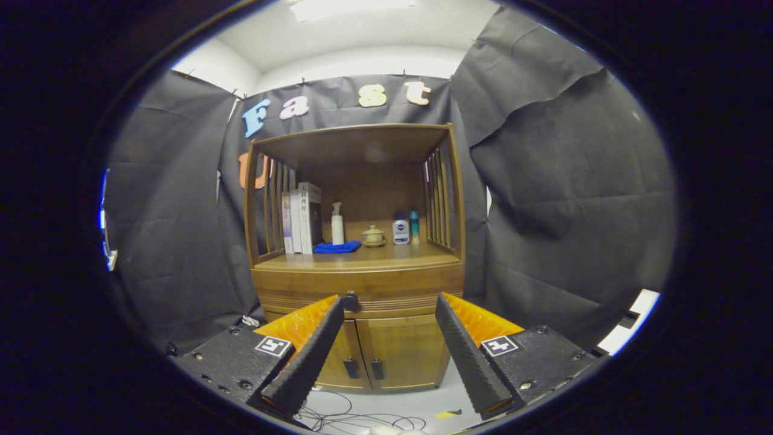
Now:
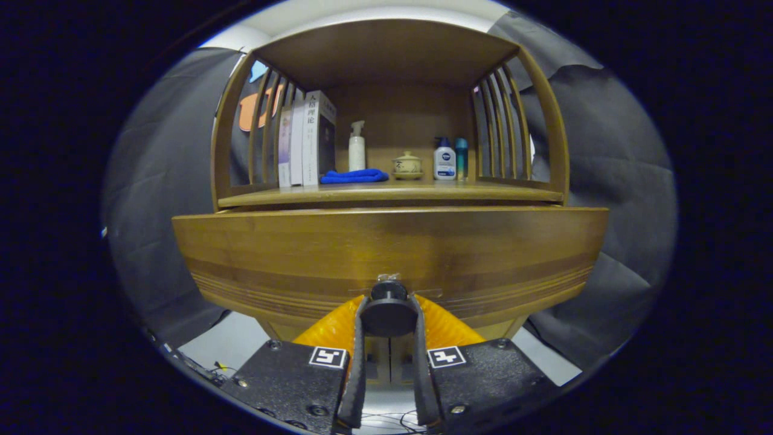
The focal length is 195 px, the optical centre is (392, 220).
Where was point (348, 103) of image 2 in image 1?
[329, 181]
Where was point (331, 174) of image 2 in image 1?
[320, 246]
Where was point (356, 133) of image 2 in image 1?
[336, 212]
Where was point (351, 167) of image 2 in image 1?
[334, 238]
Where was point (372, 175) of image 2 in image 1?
[347, 248]
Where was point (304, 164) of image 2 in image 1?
[302, 239]
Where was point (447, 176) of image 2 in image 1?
[402, 242]
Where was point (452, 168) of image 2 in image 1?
[405, 235]
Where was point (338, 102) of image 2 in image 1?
[321, 182]
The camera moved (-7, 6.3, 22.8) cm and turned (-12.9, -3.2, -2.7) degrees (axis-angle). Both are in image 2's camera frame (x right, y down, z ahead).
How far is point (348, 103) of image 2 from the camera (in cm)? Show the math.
Same point in image 1: (329, 181)
Lens distortion: too large to triangulate
Depth by eye ≈ 47.1 cm
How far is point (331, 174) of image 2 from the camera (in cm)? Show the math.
Same point in image 1: (320, 246)
Lens distortion: too large to triangulate
Depth by eye ≈ 40.4 cm
